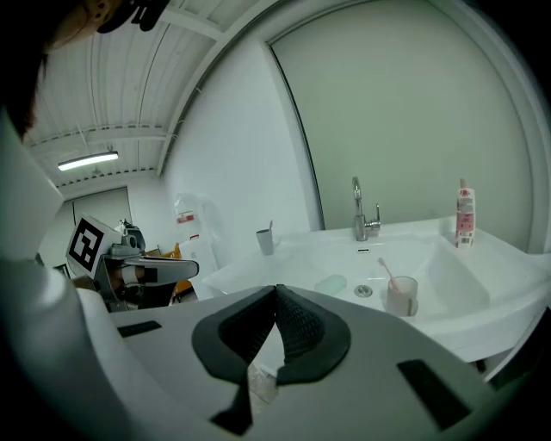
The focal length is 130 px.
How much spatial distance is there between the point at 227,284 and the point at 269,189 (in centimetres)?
57.8

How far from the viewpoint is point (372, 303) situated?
0.320m

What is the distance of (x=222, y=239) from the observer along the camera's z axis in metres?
1.281

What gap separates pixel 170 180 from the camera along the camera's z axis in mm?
2358

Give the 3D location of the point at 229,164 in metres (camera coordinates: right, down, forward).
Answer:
(-0.373, -0.461, 0.970)

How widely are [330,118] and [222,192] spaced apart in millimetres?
994

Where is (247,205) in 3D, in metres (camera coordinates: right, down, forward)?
(-0.206, -0.115, 0.935)

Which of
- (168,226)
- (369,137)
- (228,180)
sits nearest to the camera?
(369,137)

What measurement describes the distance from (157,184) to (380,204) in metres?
4.456

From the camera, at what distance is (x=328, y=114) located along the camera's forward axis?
0.600 meters

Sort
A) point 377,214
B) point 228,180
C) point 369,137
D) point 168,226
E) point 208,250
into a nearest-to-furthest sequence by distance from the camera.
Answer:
point 377,214 → point 369,137 → point 228,180 → point 208,250 → point 168,226

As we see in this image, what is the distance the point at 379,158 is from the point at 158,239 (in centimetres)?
427.0

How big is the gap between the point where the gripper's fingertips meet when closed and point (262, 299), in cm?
2.0

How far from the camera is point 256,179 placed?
83.3 cm

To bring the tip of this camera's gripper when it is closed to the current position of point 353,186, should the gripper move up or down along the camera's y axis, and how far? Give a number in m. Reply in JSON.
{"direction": "up", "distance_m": 0.163}

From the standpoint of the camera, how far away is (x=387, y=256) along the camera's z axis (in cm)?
38.8

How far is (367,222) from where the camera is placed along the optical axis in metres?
0.460

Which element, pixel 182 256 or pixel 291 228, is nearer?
pixel 291 228

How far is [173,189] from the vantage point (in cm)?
224.3

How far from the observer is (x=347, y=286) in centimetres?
42.9

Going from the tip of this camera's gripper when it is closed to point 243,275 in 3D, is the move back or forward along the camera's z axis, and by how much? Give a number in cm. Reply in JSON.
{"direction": "forward", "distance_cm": 36.0}

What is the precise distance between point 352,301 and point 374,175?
0.591m

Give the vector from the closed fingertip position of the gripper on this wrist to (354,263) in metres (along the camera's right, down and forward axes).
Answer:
(0.319, 0.118, 0.352)

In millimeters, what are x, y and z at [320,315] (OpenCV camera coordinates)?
(25, 53, 61)

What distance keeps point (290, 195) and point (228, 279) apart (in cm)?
51.1

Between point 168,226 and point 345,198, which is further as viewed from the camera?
point 168,226

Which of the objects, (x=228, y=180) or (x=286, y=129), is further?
(x=228, y=180)
